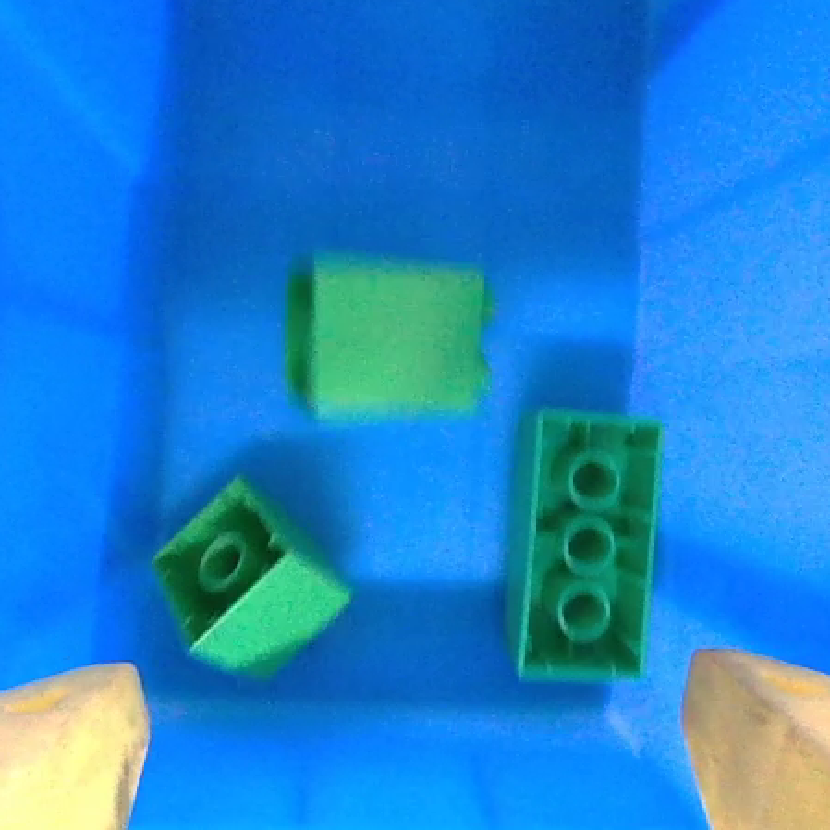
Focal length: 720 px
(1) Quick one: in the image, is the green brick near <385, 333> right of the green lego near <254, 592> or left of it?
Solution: right
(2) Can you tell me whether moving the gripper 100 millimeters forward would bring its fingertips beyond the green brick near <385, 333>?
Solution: yes
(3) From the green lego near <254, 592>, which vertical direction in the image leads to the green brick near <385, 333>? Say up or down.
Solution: up
